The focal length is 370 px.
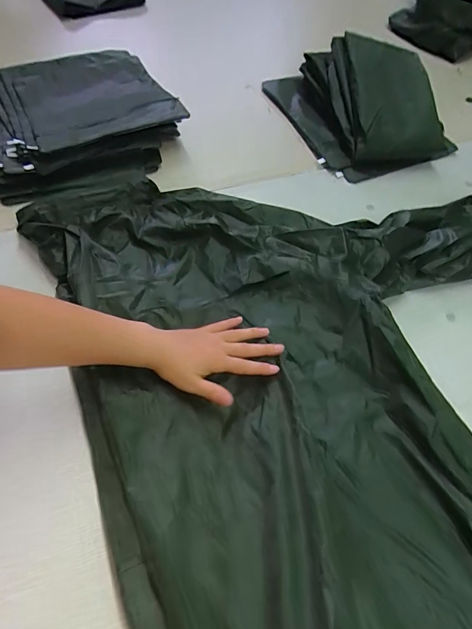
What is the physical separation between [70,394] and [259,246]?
334 mm

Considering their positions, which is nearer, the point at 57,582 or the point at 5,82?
the point at 57,582

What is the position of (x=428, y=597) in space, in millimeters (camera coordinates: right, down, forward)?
(195, 287, 376)

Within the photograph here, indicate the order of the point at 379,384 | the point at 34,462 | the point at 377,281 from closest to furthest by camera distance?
1. the point at 34,462
2. the point at 379,384
3. the point at 377,281

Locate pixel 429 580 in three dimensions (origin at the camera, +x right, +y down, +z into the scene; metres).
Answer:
(0.200, 0.275, 0.384)

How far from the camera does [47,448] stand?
1.411ft

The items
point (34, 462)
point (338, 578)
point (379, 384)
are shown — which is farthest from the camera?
point (379, 384)

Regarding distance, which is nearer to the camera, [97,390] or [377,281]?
[97,390]

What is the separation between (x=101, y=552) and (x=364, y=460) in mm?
305

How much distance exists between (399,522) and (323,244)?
37.0 cm

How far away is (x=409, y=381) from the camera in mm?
466

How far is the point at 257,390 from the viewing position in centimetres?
45.8

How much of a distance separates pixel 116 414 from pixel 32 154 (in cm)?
47.4

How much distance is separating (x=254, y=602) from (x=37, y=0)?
1.338 m

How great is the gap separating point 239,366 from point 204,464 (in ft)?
0.387

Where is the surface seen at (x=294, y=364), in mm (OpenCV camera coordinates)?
(78, 67, 493)

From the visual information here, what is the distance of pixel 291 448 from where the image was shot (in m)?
0.409

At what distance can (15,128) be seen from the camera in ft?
2.282

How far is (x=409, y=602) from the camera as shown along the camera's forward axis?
1.228 feet

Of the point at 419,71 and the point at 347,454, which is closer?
the point at 347,454

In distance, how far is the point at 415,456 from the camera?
0.438 meters

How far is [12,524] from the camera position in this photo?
38.9 cm

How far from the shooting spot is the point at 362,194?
691 millimetres
